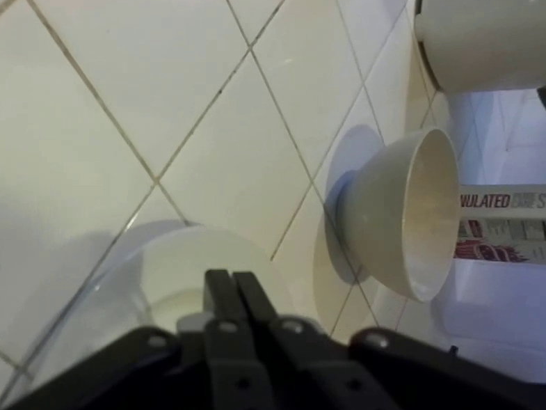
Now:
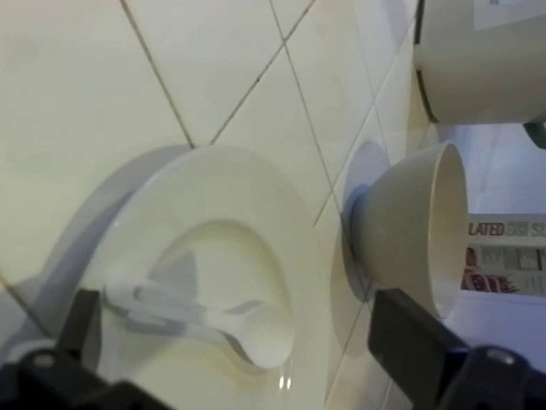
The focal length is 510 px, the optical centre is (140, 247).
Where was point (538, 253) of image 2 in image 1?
[544, 224]
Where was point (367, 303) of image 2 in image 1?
[358, 285]
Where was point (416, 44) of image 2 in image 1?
[417, 14]
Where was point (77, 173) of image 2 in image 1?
[27, 215]
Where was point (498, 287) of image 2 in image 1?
[506, 257]
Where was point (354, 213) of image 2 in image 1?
[339, 200]
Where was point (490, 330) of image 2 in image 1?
[503, 297]
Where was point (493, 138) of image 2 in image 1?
[522, 92]
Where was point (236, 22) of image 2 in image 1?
[193, 39]
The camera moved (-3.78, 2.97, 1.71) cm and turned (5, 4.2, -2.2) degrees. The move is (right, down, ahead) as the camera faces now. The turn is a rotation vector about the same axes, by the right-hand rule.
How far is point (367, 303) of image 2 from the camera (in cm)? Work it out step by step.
In image 1: (358, 285)
Lens distortion: small
Without the rotation = (358, 285) rotated by (-5, -4.2, 2.2) degrees = (315, 336)
Shift in x = 315 - 367 = -52 px
Pixels from centre = 315 - 140 = 175 px
Depth = (focal length · move right - pixels from centre · move ahead) / shift = (510 · (-3.78) - 175 · 1.71) / (-52) = (-1927.8 - 299.25) / (-52) = -2227.05 / (-52) = 42.8 cm
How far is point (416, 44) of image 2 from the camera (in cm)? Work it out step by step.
In image 1: (417, 14)
Lens distortion: small
Without the rotation = (417, 14) rotated by (-5, -4.2, 2.2) degrees = (369, 82)
Shift in x = 369 - 416 = -47 px
Pixels from centre = 369 - 140 = 229 px
Depth = (focal length · move right - pixels from centre · move ahead) / shift = (510 · (-3.78) - 229 · 1.71) / (-47) = (-1927.8 - 391.59) / (-47) = -2319.39 / (-47) = 49.3 cm
